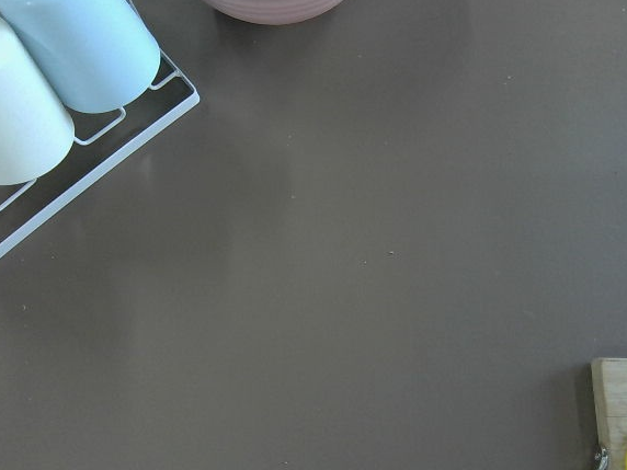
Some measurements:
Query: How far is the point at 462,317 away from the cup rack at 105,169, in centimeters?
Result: 30 cm
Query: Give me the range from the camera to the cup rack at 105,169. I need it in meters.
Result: 0.41 m
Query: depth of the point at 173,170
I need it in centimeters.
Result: 41 cm
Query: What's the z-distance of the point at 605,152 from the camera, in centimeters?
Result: 41 cm
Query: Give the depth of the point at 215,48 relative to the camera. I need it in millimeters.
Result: 436 mm
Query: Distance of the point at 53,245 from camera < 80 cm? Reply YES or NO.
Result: YES
